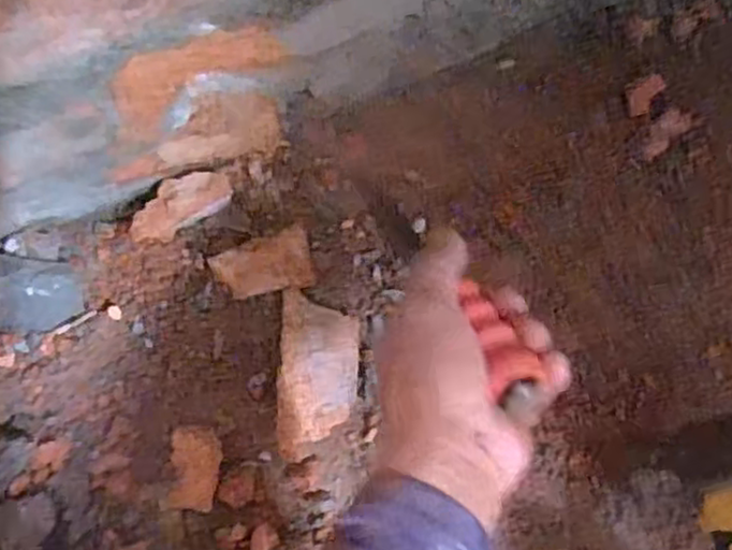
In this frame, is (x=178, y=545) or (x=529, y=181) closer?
(x=178, y=545)

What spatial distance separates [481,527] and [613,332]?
0.279 m

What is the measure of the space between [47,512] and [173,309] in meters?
0.156

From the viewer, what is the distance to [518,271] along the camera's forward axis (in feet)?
1.852

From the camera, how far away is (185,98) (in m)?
0.506

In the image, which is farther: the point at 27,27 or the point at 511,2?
the point at 511,2

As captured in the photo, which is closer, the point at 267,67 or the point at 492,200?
the point at 267,67

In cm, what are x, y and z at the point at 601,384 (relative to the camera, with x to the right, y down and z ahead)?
(16.6, 7.7, 55.0)

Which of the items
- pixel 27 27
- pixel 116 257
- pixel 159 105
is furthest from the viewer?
pixel 116 257

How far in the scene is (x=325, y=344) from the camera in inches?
21.41

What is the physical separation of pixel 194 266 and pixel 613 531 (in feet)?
1.117

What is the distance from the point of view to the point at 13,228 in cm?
52.2

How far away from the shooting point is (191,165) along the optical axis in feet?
1.815

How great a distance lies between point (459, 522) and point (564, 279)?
0.289 m

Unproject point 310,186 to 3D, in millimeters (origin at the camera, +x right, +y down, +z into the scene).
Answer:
(-41, -66, 578)

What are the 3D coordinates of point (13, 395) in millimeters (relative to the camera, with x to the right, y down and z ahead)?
(-243, 83, 537)

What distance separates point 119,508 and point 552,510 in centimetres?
28.6

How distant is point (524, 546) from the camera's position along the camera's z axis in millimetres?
516

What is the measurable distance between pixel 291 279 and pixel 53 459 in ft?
0.653

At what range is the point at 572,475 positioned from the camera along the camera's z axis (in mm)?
532

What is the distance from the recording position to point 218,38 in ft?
1.539

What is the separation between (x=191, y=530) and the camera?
509 mm

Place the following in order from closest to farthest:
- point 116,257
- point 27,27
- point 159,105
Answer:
point 27,27
point 159,105
point 116,257
